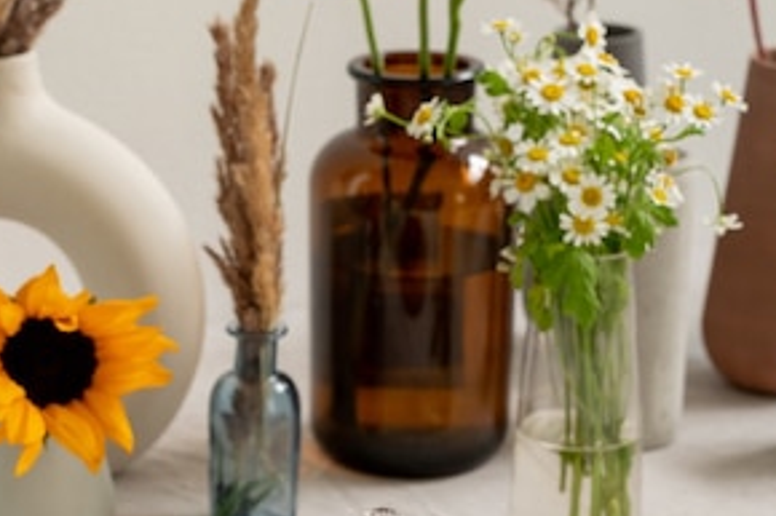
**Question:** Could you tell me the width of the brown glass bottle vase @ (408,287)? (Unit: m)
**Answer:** 0.09

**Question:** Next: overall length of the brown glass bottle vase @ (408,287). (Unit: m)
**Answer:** 0.19

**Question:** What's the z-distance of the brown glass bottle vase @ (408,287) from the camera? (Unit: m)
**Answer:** 1.60

